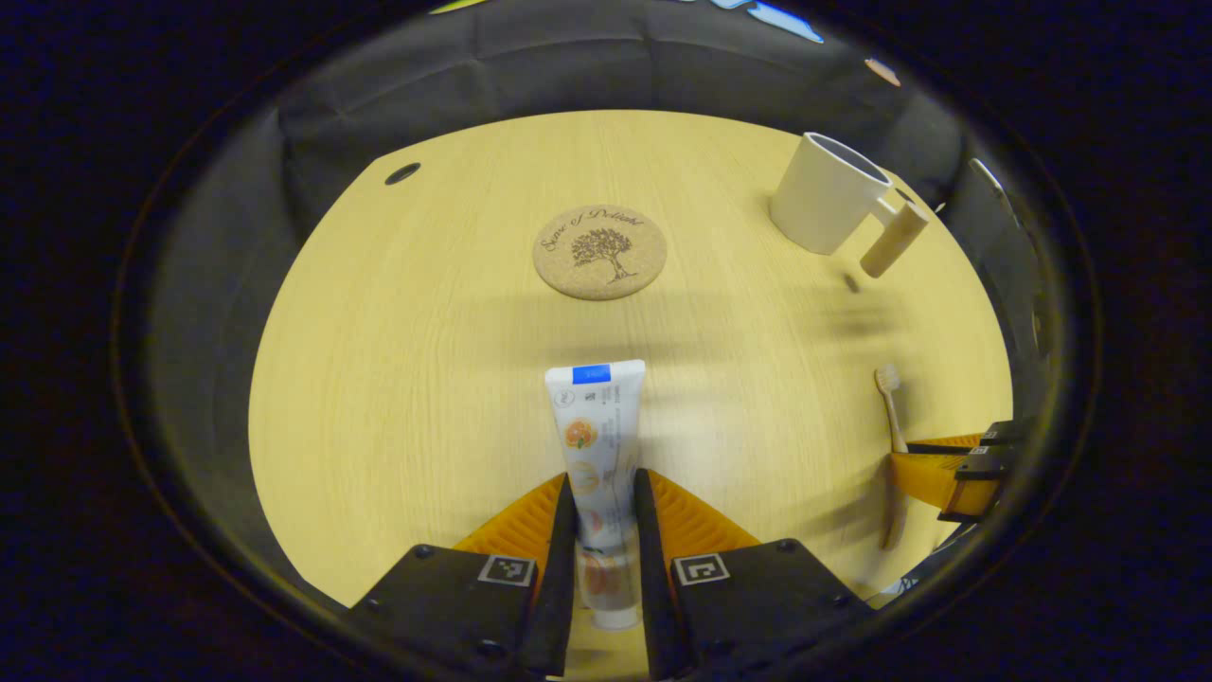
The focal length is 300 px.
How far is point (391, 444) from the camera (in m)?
0.14
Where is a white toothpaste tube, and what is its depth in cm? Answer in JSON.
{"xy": [595, 389], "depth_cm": 9.5}
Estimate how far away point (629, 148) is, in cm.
26.5
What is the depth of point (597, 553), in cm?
11.0
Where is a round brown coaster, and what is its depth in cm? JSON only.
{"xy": [599, 244], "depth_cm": 19.2}
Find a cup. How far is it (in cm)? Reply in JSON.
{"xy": [835, 186], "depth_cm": 13.3}
